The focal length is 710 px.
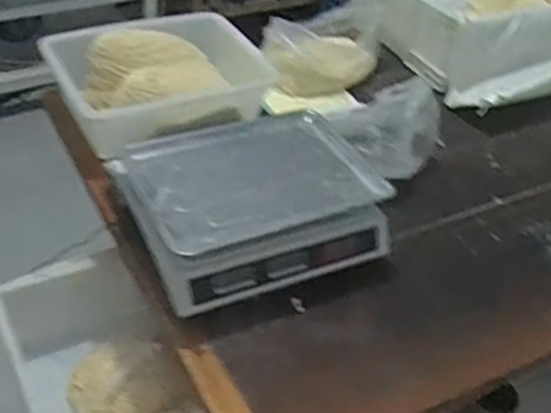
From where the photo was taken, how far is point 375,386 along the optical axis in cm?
93.3

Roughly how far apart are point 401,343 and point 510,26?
0.787 meters

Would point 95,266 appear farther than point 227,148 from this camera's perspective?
Yes

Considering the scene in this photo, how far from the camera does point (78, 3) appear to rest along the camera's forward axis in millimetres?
2605

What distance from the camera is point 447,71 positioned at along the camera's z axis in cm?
147.1

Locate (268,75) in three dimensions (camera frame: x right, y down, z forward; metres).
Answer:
(-0.013, -0.238, 1.283)

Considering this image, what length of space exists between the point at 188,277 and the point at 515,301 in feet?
1.628

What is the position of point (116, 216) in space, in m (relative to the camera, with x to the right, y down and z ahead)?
(-0.244, 0.015, 1.078)

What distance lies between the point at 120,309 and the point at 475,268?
2.091ft

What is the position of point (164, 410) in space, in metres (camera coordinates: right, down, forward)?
(-0.178, 0.328, 1.134)

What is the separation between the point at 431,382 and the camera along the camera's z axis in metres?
0.944

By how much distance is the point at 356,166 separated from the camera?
1076 mm

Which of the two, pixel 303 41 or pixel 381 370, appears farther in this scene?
pixel 303 41

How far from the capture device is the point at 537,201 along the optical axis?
127.5 cm

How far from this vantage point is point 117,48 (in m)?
1.324

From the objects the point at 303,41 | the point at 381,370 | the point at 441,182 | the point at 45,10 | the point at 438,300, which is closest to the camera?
the point at 381,370

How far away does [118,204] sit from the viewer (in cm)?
109.0

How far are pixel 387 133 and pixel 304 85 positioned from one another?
313mm

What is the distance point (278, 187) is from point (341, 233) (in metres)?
0.114

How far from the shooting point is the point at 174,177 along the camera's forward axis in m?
1.021

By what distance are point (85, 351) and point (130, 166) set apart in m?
0.384

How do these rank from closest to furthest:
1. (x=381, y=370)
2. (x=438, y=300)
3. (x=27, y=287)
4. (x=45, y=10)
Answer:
(x=381, y=370)
(x=438, y=300)
(x=27, y=287)
(x=45, y=10)
